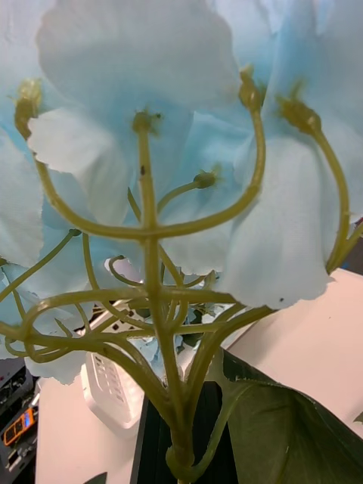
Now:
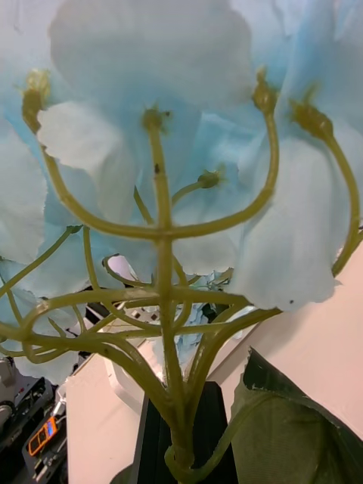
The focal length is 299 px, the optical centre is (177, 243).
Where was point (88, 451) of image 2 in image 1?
[64, 447]
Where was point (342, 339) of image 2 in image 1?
[312, 360]
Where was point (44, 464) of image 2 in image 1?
[19, 455]
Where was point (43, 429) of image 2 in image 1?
[20, 420]
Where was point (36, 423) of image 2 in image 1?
[14, 413]
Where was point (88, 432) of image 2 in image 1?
[66, 427]
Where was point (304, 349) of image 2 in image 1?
[276, 366]
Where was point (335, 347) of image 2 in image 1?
[304, 367]
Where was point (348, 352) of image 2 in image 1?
[315, 372]
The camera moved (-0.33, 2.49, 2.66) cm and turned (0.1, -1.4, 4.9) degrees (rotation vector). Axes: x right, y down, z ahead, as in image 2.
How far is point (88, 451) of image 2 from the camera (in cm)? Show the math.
In image 1: (64, 447)
Lens distortion: too large to triangulate
Depth by eye ≈ 59.2 cm
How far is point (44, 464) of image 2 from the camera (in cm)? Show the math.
In image 1: (19, 455)
Lens distortion: too large to triangulate
Depth by eye ≈ 158.0 cm
